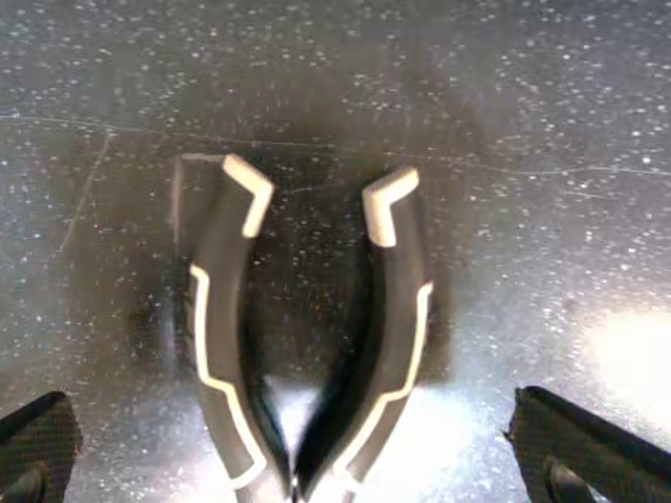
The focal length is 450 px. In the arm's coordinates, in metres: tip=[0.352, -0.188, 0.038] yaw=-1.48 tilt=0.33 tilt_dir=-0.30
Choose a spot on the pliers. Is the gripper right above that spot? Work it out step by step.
Pliers: pixel (326, 479)
Where the gripper would land: (278, 370)
Gap right in the image ≈ 0.011 m
Gap up in the image ≈ -0.020 m
Image right, in the arm's axes = (cos(yaw), sin(yaw)) = (cos(-1.48), sin(-1.48)) = (0.091, -0.996)
Image up, in the arm's axes = (-sin(yaw), cos(yaw)) = (0.996, 0.091)
Move = gap right · image right + gap up · image up = 0.011 · (0.091, -0.996) + (-0.020) · (0.996, 0.091) = (-0.019, -0.013) m
Target = tip + move = (0.352, -0.188) + (-0.019, -0.013) = (0.333, -0.201) m
Distance to move = √((-0.019)² + (-0.013)²) = 0.023 m
Lined up (within 0.02 m)? 0.023 ≥ 0.02, so no
